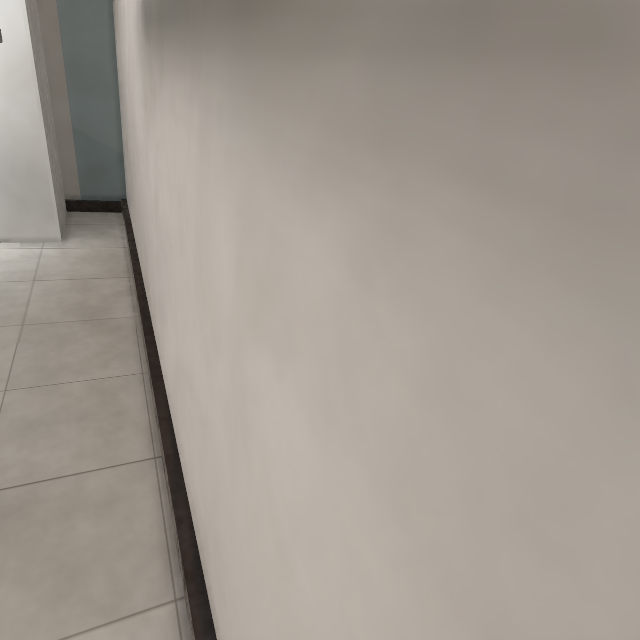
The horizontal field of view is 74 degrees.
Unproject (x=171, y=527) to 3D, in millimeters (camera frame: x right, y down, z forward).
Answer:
(-403, 563, 1155)

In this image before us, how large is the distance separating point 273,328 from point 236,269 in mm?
130

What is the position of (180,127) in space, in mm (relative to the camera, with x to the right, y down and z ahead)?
(-245, -338, 746)

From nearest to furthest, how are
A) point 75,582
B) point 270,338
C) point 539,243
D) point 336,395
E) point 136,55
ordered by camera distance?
point 539,243
point 336,395
point 270,338
point 75,582
point 136,55

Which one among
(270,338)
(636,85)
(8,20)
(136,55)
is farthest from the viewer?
(8,20)

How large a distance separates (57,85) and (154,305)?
2.168 metres

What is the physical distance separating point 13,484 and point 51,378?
18.99 inches

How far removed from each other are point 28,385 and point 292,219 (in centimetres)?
162.6

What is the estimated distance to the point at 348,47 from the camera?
0.230 m

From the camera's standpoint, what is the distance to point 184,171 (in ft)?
2.448

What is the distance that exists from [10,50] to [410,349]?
111.77 inches

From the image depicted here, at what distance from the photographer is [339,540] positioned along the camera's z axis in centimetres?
29.2

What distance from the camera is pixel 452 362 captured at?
0.177 m

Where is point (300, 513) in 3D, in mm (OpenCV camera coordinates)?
(-16, 163, 358)

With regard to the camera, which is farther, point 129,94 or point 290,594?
point 129,94

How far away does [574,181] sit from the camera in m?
0.125

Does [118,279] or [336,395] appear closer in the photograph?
[336,395]

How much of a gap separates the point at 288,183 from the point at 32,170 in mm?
2732

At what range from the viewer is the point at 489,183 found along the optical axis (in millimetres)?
153

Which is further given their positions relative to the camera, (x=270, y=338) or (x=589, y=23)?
(x=270, y=338)

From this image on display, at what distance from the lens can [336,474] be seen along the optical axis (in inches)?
11.34

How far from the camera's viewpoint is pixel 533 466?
14.6cm

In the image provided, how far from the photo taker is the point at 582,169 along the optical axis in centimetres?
12.2
